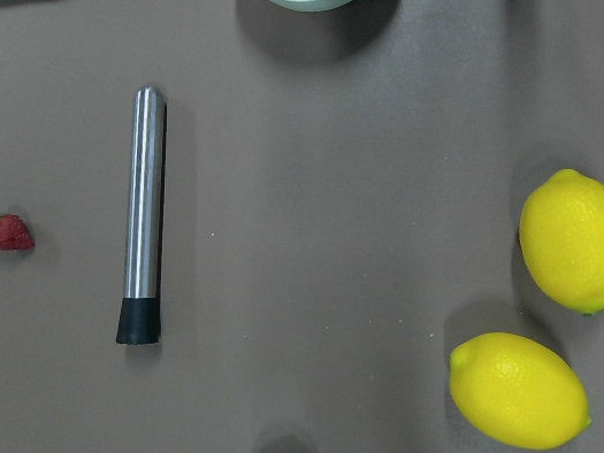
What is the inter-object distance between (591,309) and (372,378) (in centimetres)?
15.5

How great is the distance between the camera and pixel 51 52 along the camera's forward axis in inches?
18.75

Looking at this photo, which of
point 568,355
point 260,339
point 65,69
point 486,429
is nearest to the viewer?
point 486,429

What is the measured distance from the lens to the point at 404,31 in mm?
412

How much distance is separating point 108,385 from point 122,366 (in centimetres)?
2.0

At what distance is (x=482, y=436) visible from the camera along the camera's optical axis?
1.219 feet

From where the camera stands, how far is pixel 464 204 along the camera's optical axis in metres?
0.39

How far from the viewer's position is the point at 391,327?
0.39m

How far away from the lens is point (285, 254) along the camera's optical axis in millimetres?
413

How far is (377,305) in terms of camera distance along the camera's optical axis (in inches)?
15.56

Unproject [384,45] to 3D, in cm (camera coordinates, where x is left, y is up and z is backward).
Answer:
(-6.4, 14.1, -41.4)

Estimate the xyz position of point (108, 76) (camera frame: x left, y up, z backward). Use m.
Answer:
(0.167, 0.130, -0.462)

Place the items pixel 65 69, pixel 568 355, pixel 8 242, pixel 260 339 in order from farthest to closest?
pixel 65 69
pixel 8 242
pixel 260 339
pixel 568 355

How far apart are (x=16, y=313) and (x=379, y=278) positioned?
31.0 centimetres

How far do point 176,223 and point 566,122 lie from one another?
0.31 metres

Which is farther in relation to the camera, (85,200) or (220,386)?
(85,200)

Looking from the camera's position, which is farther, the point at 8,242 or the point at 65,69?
the point at 65,69

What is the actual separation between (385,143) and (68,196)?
272 mm

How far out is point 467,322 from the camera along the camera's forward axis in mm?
381

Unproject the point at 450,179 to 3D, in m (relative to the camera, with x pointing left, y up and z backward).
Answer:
(-0.110, 0.035, -0.393)

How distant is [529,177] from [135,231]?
0.983 feet

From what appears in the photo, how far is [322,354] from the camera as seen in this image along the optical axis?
400mm

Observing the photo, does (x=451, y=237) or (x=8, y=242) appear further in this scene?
(x=8, y=242)
